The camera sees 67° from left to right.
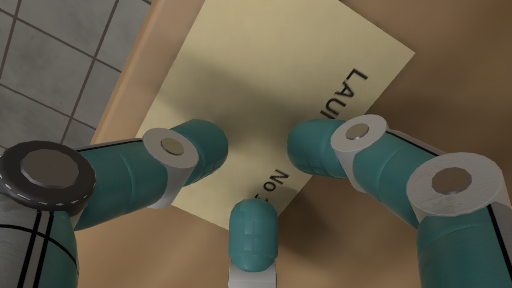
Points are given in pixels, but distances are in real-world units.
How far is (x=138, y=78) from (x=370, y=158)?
0.08 meters

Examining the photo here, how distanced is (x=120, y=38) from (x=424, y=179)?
100.3 cm

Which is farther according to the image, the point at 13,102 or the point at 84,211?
the point at 13,102

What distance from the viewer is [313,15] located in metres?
0.12

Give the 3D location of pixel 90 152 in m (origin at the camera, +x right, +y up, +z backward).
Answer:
(-0.037, -0.002, -0.087)

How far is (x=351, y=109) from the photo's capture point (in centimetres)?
13.7

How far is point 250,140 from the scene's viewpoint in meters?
0.14

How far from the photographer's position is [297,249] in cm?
17.5

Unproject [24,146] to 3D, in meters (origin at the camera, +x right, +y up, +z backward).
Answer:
(-0.046, 0.000, -0.076)

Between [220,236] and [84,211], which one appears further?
[220,236]

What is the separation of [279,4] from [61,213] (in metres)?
0.09

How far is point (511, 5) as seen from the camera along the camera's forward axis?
12.0 cm

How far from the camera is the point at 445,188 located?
0.07m

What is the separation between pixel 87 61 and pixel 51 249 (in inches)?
41.24

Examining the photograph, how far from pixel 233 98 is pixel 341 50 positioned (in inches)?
1.56

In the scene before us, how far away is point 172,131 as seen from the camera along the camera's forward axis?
111 millimetres

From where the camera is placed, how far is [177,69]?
0.13 m

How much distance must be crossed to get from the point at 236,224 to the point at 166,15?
7.4 cm

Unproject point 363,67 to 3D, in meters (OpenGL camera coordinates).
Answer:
(0.036, 0.025, -0.129)

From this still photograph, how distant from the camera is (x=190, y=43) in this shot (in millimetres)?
126

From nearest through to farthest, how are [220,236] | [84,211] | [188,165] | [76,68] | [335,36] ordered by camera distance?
[84,211] → [188,165] → [335,36] → [220,236] → [76,68]

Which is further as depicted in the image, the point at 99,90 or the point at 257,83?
the point at 99,90

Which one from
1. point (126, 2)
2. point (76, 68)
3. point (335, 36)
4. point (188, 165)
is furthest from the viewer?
point (76, 68)
